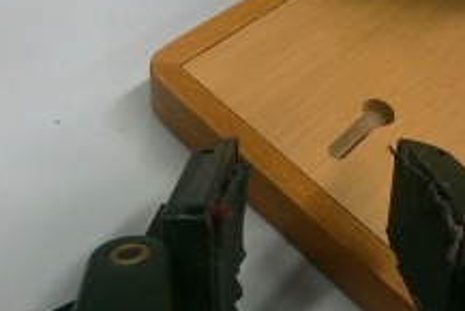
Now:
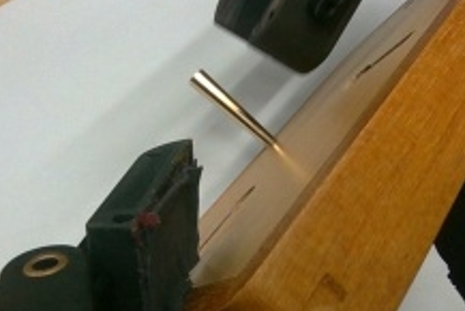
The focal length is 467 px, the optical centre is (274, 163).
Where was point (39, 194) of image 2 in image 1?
out of view
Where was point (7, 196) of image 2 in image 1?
out of view
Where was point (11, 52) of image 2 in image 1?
out of view
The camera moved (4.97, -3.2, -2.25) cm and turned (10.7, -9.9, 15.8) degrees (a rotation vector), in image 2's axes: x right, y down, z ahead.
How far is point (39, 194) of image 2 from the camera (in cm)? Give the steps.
Same point in image 1: out of view, so can't triangulate
Depth by eye ≈ 22.0 cm
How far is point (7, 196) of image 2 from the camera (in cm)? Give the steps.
Same point in image 1: out of view, so can't triangulate
Depth by eye ≈ 22.2 cm
